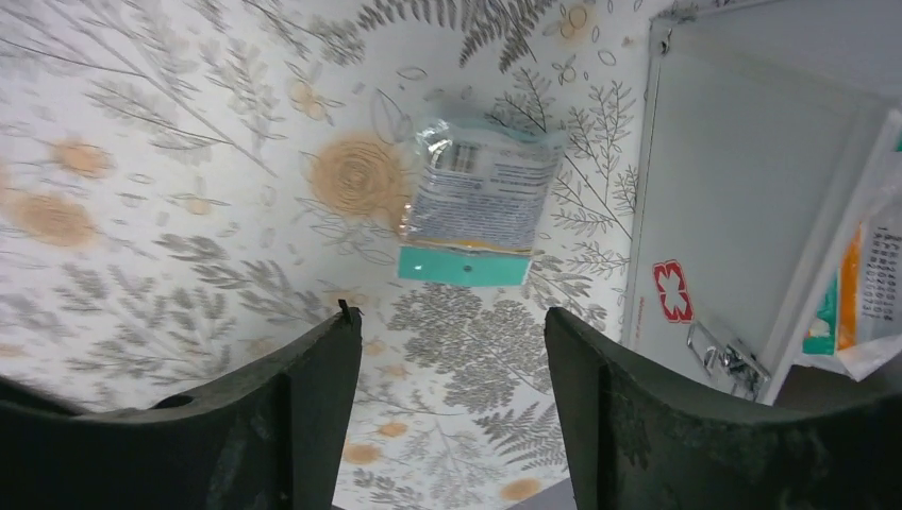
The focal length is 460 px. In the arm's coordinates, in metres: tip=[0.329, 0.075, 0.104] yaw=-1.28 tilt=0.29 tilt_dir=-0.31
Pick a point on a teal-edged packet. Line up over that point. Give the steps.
Teal-edged packet: at (443, 266)
Going straight down, the gripper lands at: (420, 180)
Offset right in the image ~ 0.011 m
Offset up in the image ~ -0.055 m
Image right, in the arm's axes = (cos(yaw), sin(yaw)) = (cos(-1.28), sin(-1.28)) = (0.287, -0.958)
Image up, in the arm's axes = (-sin(yaw), cos(yaw)) = (0.958, 0.287)
Move = offset right * image right + offset up * image up = 0.011 * (0.287, -0.958) + (-0.055) * (0.958, 0.287) = (-0.050, -0.026) m
Goal = tip + move = (0.329, 0.075) + (-0.050, -0.026) = (0.279, 0.049) m
Distance to move = sqrt((-0.050)**2 + (-0.026)**2) = 0.056 m
Lined up already (within 0.02 m)? 0.056 >= 0.02, so no
